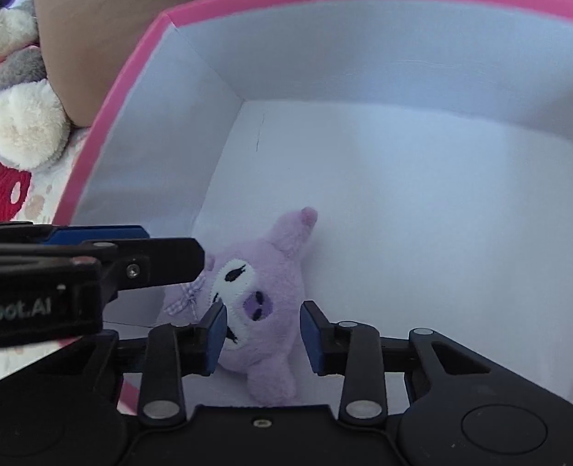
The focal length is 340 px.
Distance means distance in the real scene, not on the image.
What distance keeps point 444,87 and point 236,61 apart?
0.14 meters

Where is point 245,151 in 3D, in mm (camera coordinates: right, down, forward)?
(-31, -62, 255)

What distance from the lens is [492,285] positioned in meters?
0.16

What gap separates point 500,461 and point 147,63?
0.24m

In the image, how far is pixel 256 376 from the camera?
16.8 centimetres

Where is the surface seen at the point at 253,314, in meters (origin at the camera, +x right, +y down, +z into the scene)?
(-0.016, 0.041, 0.168)

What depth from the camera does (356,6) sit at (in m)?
0.15

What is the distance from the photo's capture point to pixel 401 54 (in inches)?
6.75

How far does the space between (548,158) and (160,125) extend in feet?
0.82

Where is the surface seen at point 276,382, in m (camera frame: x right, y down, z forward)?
(-0.004, 0.078, 0.167)

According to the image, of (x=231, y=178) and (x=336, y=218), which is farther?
(x=231, y=178)

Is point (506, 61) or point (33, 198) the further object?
point (33, 198)

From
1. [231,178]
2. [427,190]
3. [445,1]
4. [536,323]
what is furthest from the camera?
[231,178]

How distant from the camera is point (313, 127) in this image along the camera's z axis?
238 mm

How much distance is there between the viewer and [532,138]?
0.17m

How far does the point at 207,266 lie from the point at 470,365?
0.512ft

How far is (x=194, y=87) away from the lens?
0.735ft

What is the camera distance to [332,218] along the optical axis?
212 millimetres

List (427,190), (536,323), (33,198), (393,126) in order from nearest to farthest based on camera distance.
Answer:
(536,323), (427,190), (393,126), (33,198)

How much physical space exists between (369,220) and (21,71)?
453 millimetres

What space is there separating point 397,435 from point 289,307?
124mm

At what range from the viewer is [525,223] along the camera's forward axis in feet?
0.54
